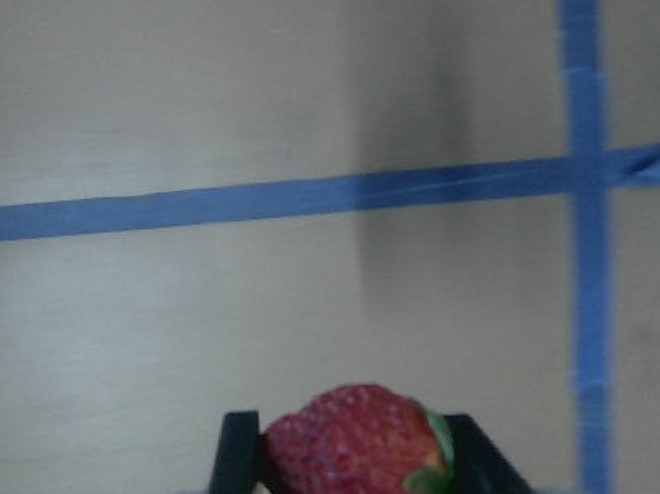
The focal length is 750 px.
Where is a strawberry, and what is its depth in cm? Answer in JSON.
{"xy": [358, 475], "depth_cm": 12.5}
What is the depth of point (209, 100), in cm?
19.3
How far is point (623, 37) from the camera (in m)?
0.183
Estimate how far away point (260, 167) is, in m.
0.197
